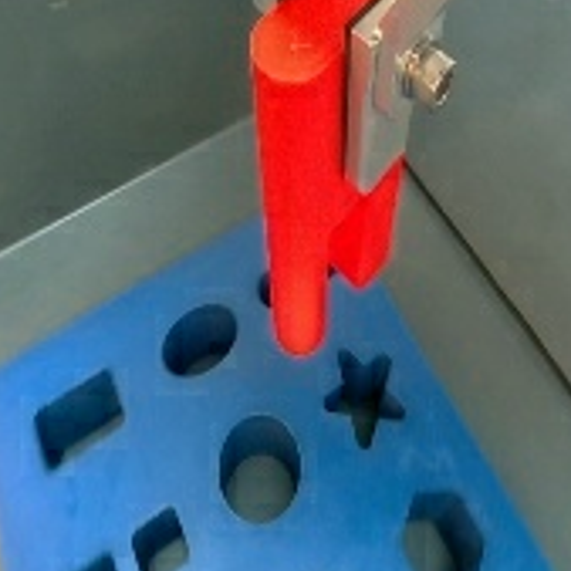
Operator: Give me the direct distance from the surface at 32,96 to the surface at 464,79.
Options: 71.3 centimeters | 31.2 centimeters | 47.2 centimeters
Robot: 31.2 centimeters
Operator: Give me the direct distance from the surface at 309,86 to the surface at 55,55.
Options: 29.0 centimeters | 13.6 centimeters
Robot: 29.0 centimeters
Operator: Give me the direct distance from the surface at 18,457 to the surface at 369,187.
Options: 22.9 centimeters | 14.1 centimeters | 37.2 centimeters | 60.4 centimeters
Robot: 22.9 centimeters
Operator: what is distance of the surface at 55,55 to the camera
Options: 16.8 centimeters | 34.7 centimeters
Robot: 34.7 centimeters
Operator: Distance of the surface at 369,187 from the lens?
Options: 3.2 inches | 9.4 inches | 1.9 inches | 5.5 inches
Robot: 5.5 inches
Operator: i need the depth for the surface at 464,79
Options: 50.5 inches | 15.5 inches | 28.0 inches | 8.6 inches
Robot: 15.5 inches
